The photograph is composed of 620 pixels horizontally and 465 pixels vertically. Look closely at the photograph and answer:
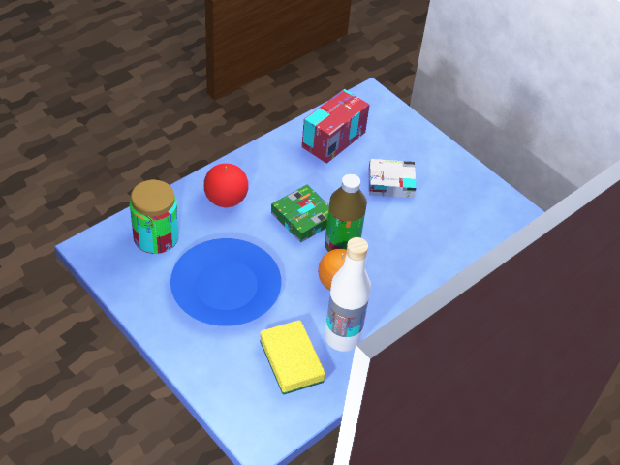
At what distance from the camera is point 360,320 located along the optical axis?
1481 millimetres

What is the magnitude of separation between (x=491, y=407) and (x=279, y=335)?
35.6 cm

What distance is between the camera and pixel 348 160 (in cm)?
181.5

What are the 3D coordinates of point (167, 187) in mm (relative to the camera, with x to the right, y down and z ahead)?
(-238, -75, 1587)

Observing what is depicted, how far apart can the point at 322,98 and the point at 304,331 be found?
1.89 meters

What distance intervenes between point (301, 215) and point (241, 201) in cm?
11.1

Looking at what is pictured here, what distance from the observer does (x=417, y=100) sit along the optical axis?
7.068ft

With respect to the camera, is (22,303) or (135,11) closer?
(22,303)

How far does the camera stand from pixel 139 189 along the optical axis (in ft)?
5.18

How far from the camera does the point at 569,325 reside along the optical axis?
134.8cm

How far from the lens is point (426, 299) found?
945 millimetres

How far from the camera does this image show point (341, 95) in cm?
182.1

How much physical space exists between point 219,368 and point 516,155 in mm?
839

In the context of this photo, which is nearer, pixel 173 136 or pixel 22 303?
pixel 22 303

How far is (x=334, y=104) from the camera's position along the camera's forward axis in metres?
1.80

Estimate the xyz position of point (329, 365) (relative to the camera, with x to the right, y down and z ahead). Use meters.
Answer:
(0.032, 0.211, 1.514)

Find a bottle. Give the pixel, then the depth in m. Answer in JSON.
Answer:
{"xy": [349, 299], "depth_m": 1.428}
